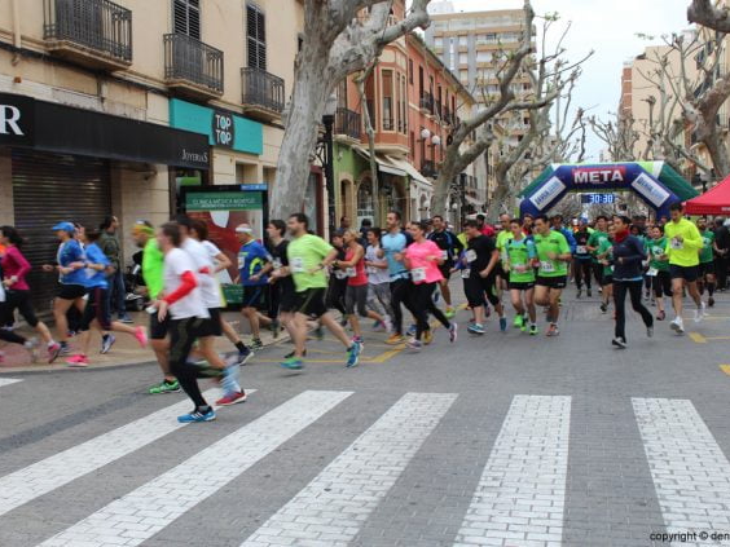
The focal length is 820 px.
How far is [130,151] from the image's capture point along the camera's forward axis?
47.1ft

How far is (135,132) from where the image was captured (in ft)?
47.4

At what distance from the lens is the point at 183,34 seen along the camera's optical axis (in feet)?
56.6

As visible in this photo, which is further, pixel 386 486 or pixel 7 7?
pixel 7 7

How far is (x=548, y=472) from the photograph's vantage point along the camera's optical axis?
5.22 meters

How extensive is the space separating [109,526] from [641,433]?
12.7 ft

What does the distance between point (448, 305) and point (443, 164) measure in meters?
13.3

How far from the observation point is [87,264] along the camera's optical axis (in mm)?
9940

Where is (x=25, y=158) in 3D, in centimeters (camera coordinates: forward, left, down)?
(1355, 561, -190)

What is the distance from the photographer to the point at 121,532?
4301mm

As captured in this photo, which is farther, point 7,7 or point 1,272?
point 7,7

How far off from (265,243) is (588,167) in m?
10.0

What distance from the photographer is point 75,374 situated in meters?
9.50

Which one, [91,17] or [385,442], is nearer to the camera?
[385,442]

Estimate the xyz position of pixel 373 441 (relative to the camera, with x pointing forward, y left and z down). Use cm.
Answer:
(608, -6, 124)

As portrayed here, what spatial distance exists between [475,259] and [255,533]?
29.5 ft

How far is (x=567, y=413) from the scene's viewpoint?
694 centimetres

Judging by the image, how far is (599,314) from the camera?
15.3 metres

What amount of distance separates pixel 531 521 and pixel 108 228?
10.8 metres

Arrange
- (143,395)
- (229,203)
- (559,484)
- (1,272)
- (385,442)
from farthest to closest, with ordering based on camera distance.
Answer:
1. (229,203)
2. (1,272)
3. (143,395)
4. (385,442)
5. (559,484)

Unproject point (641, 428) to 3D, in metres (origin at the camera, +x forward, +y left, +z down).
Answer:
(6.35, -2.13, 1.20)

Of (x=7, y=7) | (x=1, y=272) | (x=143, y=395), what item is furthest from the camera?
(x=7, y=7)

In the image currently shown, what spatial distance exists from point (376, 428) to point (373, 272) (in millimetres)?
6700
